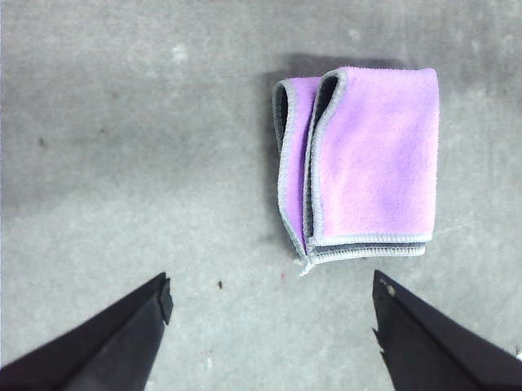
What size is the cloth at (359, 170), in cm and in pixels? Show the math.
Actual span ≈ 13.0 cm
Opposite edges: (354, 67), (364, 256)
Span in pixels = √((364 − 354)² + (256 − 67)²) = 189 px
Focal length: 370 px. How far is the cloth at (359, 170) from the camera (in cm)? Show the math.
Depth = focal length × actual span ÷ span in pixels = 370 × 13.0 ÷ 189 = 25.4 cm
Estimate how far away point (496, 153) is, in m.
0.34
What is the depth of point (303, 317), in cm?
25.9
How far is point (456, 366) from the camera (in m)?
0.08
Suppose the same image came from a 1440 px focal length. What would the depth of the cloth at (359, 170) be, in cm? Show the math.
Depth = focal length × actual span ÷ span in pixels = 1440 × 13.0 ÷ 189 = 99.0 cm
